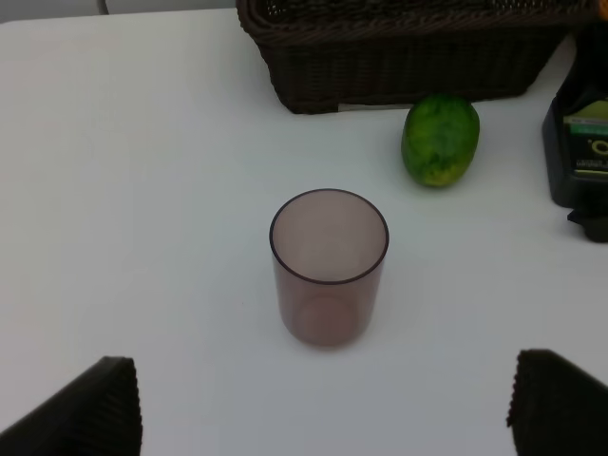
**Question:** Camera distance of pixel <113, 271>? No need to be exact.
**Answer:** As far as I can tell, pixel <113, 271> is 0.45 m from the camera.

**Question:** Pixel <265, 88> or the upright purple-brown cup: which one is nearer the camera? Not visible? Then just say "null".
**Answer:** The nearer to the camera, of pixel <265, 88> and the upright purple-brown cup, is the upright purple-brown cup.

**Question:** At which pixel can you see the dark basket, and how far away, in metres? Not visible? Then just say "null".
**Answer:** <408, 57>, 0.50 m

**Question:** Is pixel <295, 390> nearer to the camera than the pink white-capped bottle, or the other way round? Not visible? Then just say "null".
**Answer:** null

